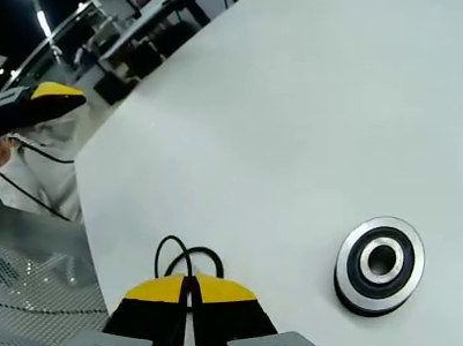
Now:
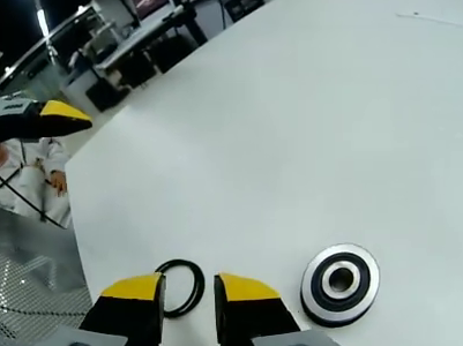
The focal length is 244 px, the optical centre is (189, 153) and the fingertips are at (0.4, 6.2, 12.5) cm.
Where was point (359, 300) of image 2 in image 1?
[403, 284]
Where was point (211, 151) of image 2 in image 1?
[222, 129]
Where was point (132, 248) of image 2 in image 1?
[144, 238]
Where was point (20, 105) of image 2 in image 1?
[12, 94]
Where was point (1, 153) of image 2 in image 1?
[2, 150]
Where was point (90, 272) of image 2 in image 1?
[100, 266]
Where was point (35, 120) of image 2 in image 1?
[27, 105]
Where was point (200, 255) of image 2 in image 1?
[218, 241]
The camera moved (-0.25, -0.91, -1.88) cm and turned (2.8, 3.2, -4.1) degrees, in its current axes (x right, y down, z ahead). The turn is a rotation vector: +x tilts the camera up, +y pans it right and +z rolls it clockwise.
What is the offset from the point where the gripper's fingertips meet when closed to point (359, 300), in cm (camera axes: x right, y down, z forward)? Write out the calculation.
In image 1: (403, 284)
Lens distortion: too large to triangulate
Depth ≈ 7.8 cm
Right of the camera ≈ 8.0 cm
Down from the camera ≈ 7.0 cm
From the fingertips = (right, down, depth) - fingertips = (8.0, 7.0, 7.8) - (0.4, 6.2, 12.5) = (7.6, 0.8, -4.7) cm
Would the fingertips close on that exact spot? no
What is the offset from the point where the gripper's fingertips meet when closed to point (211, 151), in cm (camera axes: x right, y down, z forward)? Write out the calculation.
In image 1: (222, 129)
Lens distortion: small
Corrected for the turn = (222, 129) rotated by (-2.8, -3.2, 4.1) degrees = (209, 143)
Parallax in y = 143 - 151 = -8 px, too small to triangulate
Depth ≈ 25.2 cm
Right of the camera = (x - centre x) · depth / focal length = (211 - 189) · 25.2 / 244 = 2.3 cm
Down from the camera = (y - centre y) · depth / focal length = (151 - 153) · 25.2 / 244 = -0.2 cm
From the fingertips = (right, down, depth) - fingertips = (2.3, -0.2, 25.2) - (0.4, 6.2, 12.5) = (1.9, -6.4, 12.7) cm
Would the fingertips close on that exact spot? no
